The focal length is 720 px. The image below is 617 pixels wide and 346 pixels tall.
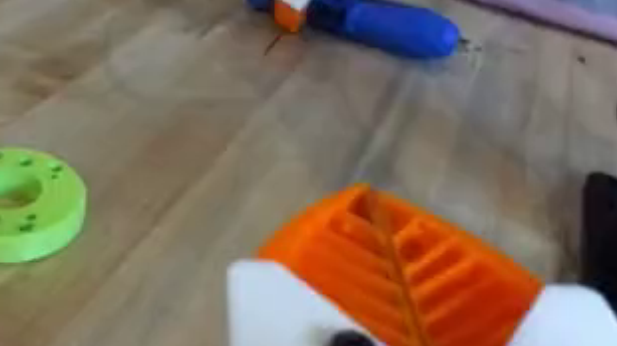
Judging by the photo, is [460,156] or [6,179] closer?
[6,179]

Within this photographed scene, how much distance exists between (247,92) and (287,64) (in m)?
0.07

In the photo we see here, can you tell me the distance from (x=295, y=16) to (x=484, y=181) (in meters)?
0.25

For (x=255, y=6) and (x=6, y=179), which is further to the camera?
(x=255, y=6)

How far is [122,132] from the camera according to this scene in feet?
1.70

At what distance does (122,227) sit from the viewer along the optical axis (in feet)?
1.42

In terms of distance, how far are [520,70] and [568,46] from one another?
0.12 metres

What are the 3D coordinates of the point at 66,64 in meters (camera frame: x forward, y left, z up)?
(0.581, 0.200, 0.091)

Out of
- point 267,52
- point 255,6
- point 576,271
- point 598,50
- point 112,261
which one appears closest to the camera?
point 112,261

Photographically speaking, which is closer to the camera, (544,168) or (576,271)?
(576,271)

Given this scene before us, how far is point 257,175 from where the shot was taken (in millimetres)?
510

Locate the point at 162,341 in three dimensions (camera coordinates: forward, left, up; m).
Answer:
(0.369, 0.076, -0.088)

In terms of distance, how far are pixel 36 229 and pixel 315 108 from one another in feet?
0.94

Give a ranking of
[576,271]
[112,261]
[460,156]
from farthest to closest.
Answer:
[460,156] > [576,271] > [112,261]

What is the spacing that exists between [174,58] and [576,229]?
0.34 metres

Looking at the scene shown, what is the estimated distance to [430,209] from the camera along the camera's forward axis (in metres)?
0.53

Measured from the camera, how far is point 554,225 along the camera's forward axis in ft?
1.79

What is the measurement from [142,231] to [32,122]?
14.0 cm

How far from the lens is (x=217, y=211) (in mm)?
469

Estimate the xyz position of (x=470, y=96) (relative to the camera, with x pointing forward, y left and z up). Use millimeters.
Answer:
(689, -143, 69)

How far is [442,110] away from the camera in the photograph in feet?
2.15

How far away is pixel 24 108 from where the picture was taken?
20.31 inches

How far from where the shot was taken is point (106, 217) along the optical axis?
1.434ft
